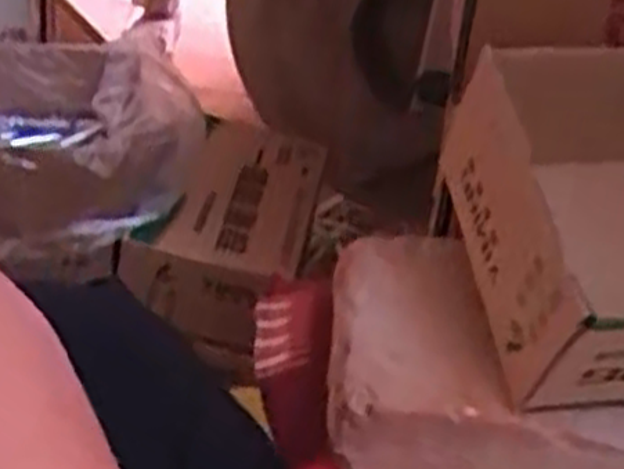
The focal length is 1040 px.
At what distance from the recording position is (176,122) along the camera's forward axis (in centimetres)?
79.7

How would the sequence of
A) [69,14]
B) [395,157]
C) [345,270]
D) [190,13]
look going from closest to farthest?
[345,270]
[395,157]
[69,14]
[190,13]

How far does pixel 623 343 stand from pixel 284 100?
0.792 m

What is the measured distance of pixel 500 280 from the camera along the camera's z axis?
17.55 inches

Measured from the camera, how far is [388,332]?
0.465 meters

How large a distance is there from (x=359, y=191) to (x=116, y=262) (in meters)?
0.433

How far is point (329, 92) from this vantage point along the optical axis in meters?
1.141

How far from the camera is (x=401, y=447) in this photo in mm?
436

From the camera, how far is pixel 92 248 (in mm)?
787

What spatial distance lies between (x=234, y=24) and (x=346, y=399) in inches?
30.43

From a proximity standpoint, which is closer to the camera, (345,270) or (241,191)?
(345,270)

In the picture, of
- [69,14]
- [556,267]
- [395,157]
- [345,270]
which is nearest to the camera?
[556,267]

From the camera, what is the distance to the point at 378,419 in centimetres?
42.6

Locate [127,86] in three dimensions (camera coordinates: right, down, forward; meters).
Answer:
(-0.138, -0.111, 0.769)

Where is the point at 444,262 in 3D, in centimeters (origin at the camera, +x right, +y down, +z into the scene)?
(6.1, 1.3, 48.1)

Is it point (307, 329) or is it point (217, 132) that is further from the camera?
point (217, 132)

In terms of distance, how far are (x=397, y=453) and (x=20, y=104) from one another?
1.676 feet

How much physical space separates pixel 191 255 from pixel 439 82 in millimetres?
326

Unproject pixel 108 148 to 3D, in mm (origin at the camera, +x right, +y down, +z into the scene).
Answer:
(-140, -59, 708)

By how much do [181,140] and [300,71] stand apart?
0.341 metres

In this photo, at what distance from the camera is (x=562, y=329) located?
384 millimetres

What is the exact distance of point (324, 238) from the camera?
1.386m

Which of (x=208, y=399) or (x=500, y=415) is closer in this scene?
(x=500, y=415)
